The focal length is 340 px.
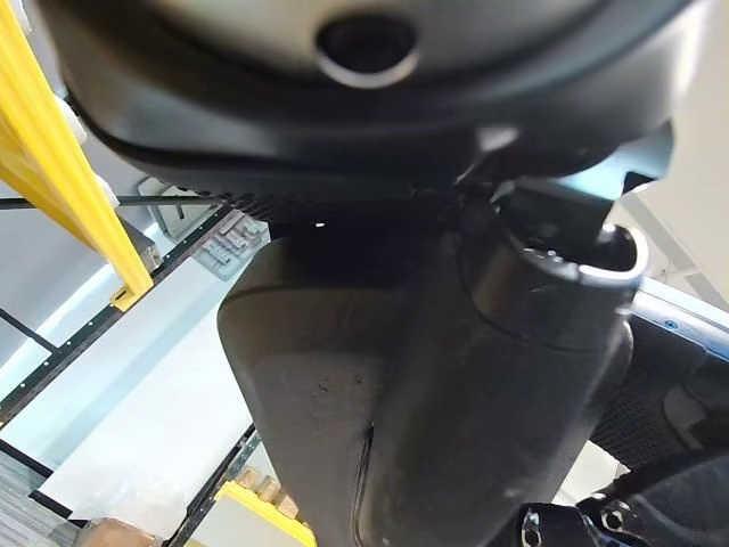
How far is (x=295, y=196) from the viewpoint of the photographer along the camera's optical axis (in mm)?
64

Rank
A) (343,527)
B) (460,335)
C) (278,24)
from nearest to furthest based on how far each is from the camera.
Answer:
(278,24)
(460,335)
(343,527)

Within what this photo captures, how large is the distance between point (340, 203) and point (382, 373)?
0.144ft

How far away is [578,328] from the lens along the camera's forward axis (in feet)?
0.234

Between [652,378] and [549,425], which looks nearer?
[549,425]

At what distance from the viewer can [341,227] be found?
8.1 cm

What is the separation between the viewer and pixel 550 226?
0.204 feet

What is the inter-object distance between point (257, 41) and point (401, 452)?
8.8 centimetres

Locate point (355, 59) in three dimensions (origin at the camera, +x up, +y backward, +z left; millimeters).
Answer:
(30, -46, 4)

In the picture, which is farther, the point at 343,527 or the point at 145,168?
the point at 343,527

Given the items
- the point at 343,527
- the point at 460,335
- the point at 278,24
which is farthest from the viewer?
the point at 343,527

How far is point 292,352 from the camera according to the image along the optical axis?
89 millimetres

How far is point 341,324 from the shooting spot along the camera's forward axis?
3.29 inches

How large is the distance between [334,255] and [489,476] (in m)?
0.069

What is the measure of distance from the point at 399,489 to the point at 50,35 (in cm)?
11.3

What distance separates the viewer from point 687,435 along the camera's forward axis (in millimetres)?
109

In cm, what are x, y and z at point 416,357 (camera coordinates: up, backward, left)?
(-1.6, -8.0, -0.8)

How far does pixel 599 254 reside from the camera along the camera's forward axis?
66mm

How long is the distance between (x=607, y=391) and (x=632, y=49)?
84 millimetres

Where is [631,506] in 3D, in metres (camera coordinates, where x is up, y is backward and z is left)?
(-0.063, -0.099, -0.072)

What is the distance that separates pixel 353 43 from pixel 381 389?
7.3cm

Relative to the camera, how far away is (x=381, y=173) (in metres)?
0.057

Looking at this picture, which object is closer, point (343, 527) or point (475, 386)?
point (475, 386)
